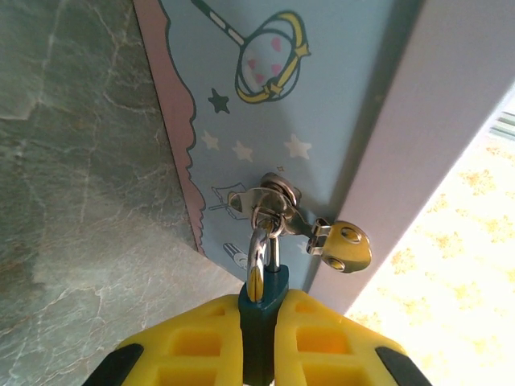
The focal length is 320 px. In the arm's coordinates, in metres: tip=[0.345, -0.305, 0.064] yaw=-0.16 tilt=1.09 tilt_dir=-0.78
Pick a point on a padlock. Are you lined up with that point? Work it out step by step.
Padlock: pixel (259, 338)
Where the gripper would land if lowered vertically: (133, 229)
Offset right in the image ≈ -0.008 m, ignoring height (the point only appears right of the landing spot because of the viewpoint)
Offset up in the image ≈ 0.014 m, ignoring height (the point only appears below the landing spot because of the viewpoint)
Image right, in the arm's axes = (cos(yaw), sin(yaw)) = (cos(-0.16), sin(-0.16)) = (0.987, -0.159)
Image up, in the arm's axes = (-sin(yaw), cos(yaw)) = (0.159, 0.987)
Move = offset right * image right + offset up * image up = -0.008 * (0.987, -0.159) + 0.014 * (0.159, 0.987) = (-0.006, 0.015) m
Goal = tip + move = (0.345, -0.305) + (-0.006, 0.015) = (0.339, -0.290) m
Length of the move = sqrt((-0.006)^2 + 0.015^2) = 0.016 m
Lined up (within 0.02 m)? 0.016 < 0.02, so yes
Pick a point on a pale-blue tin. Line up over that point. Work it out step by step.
Pale-blue tin: pixel (339, 65)
Where the gripper would land if lowered vertically: (133, 229)
Offset right in the image ≈ 0.028 m
Offset up in the image ≈ 0.064 m
Image right, in the arm's axes = (cos(yaw), sin(yaw)) = (cos(-0.16), sin(-0.16)) = (0.987, -0.159)
Image up, in the arm's axes = (-sin(yaw), cos(yaw)) = (0.159, 0.987)
Move = offset right * image right + offset up * image up = 0.028 * (0.987, -0.159) + 0.064 * (0.159, 0.987) = (0.038, 0.059) m
Goal = tip + move = (0.345, -0.305) + (0.038, 0.059) = (0.383, -0.246) m
Length of the move = sqrt(0.038^2 + 0.059^2) = 0.070 m
Lined up to begin with (within 0.02 m)? 0.070 >= 0.02, so no
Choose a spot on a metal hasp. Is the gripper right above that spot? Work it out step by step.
Metal hasp: pixel (344, 246)
Where the gripper would land if lowered vertically: (133, 229)
Offset right in the image ≈ 0.019 m
Offset up in the image ≈ 0.024 m, ignoring height (the point only appears below the landing spot because of the viewpoint)
Image right, in the arm's axes = (cos(yaw), sin(yaw)) = (cos(-0.16), sin(-0.16)) = (0.987, -0.159)
Image up, in the arm's axes = (-sin(yaw), cos(yaw)) = (0.159, 0.987)
Move = offset right * image right + offset up * image up = 0.019 * (0.987, -0.159) + 0.024 * (0.159, 0.987) = (0.023, 0.021) m
Goal = tip + move = (0.345, -0.305) + (0.023, 0.021) = (0.368, -0.284) m
Length of the move = sqrt(0.023^2 + 0.021^2) = 0.031 m
Lined up (within 0.02 m)? 0.031 >= 0.02, so no
